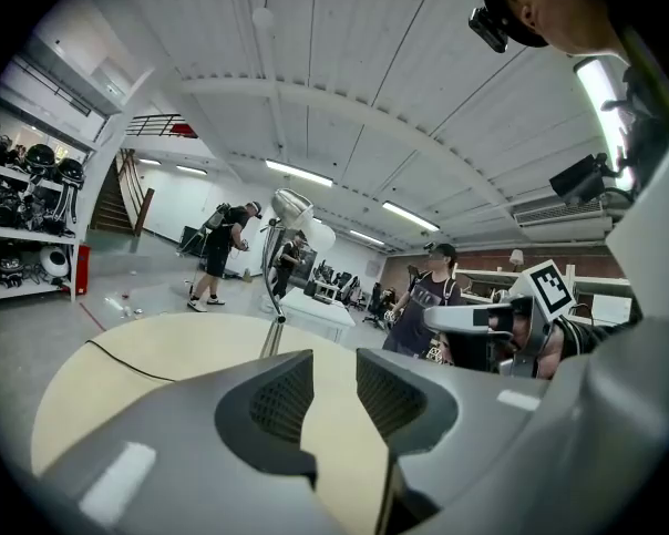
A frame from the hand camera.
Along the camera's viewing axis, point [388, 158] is 2.206 m out.
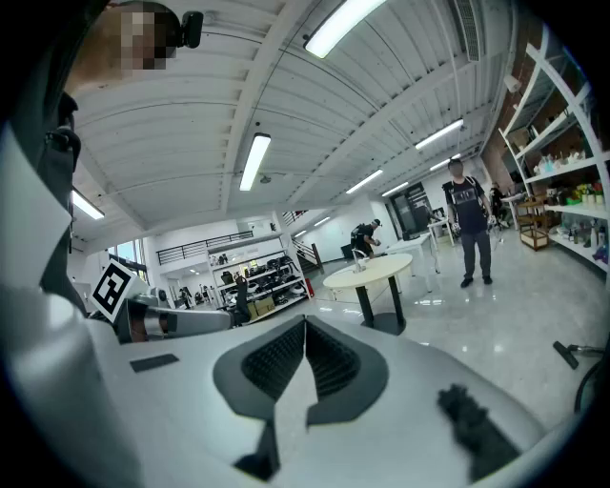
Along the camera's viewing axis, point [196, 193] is 2.377 m out.
